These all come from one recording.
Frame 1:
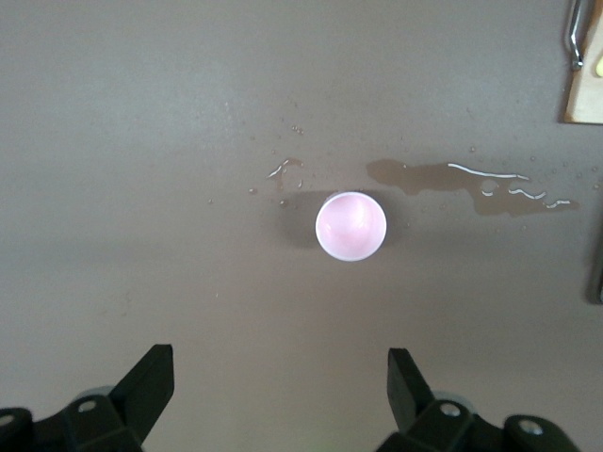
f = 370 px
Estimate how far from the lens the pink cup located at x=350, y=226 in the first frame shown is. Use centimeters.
44 centimetres
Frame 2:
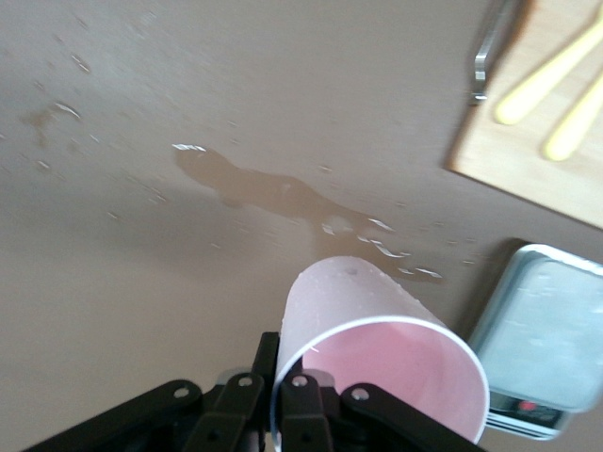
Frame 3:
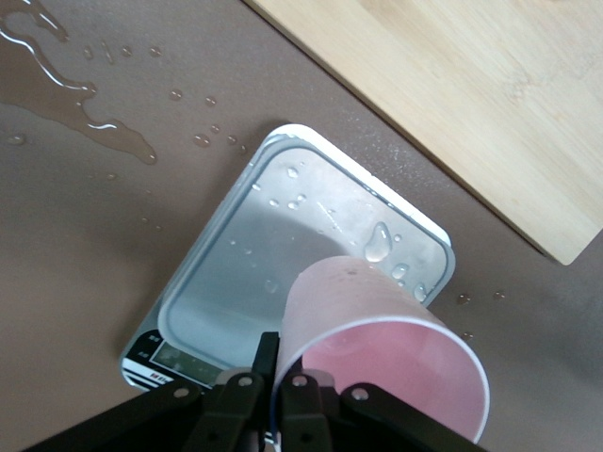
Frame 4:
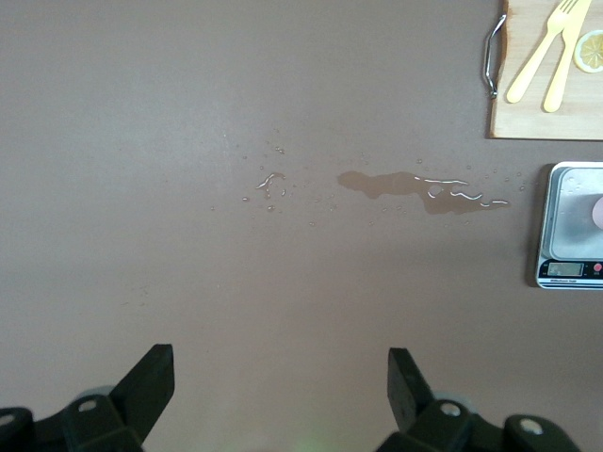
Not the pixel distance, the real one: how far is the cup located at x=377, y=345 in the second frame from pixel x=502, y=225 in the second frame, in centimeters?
23 centimetres
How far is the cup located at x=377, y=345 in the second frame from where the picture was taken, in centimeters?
20 centimetres
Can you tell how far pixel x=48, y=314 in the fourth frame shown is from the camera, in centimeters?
64 centimetres
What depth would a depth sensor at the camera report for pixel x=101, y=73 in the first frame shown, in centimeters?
44 centimetres
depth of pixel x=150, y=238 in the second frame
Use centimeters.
34 centimetres
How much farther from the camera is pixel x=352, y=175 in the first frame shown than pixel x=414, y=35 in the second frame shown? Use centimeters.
16 centimetres
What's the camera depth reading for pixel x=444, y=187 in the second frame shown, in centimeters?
34 centimetres
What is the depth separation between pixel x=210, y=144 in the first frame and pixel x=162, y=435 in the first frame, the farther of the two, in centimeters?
12 centimetres
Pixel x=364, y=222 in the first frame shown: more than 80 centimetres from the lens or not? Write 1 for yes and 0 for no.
0
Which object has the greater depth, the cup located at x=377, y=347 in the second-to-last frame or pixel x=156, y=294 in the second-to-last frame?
pixel x=156, y=294 in the second-to-last frame
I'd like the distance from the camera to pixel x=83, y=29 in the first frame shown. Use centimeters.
43 centimetres
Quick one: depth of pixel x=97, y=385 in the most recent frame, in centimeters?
67 centimetres
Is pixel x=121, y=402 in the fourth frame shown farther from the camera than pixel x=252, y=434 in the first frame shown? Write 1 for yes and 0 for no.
0
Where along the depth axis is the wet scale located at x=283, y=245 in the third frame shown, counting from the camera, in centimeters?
21 centimetres
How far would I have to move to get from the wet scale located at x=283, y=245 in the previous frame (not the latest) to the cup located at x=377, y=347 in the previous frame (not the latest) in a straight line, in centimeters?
8 centimetres
